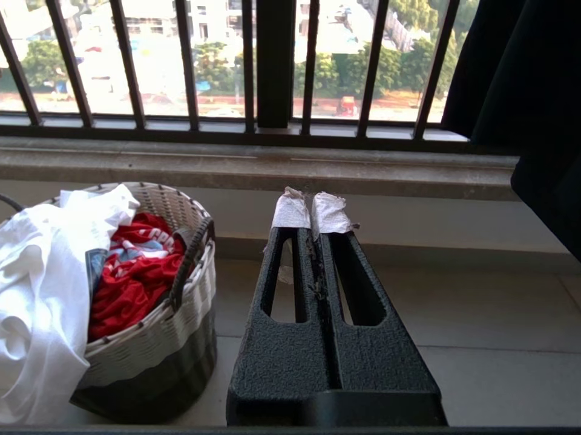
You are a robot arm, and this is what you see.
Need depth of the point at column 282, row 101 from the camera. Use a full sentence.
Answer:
The estimated depth of the point at column 282, row 101 from the camera is 0.932 m.
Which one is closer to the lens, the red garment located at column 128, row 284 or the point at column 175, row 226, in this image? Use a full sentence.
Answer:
Of the red garment located at column 128, row 284 and the point at column 175, row 226, nearest the camera position is the red garment located at column 128, row 284.
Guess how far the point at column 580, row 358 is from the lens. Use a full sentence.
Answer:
From the viewpoint of this photo, the point at column 580, row 358 is 0.827 m away.
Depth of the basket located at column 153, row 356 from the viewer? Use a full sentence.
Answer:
The distance between the lens and the basket located at column 153, row 356 is 0.560 m.
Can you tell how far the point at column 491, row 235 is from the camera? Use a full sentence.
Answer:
Along the camera's viewing axis, the point at column 491, row 235 is 1.047 m out.
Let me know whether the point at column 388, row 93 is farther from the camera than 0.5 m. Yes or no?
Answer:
Yes
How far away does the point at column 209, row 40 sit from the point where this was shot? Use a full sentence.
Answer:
From where the picture was taken, the point at column 209, row 40 is about 0.878 m away.
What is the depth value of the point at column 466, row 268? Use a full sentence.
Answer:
In camera coordinates, the point at column 466, row 268 has a depth of 1.004 m.
